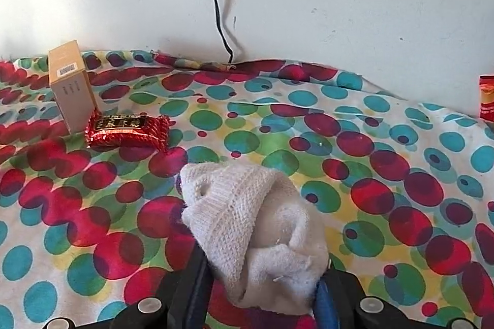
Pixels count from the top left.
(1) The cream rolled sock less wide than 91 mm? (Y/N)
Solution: Y
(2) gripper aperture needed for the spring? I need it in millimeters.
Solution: not in frame
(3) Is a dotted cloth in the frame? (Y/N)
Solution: Y
